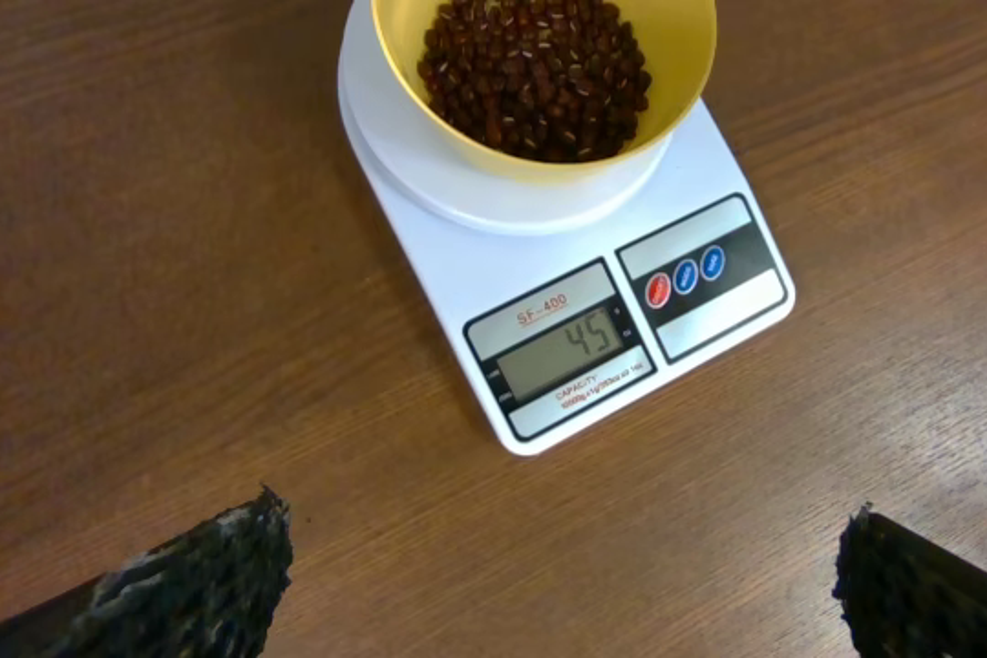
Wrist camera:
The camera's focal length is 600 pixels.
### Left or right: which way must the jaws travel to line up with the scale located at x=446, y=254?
The lateral correction needed for the scale is to the left.

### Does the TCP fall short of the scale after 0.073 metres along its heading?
yes

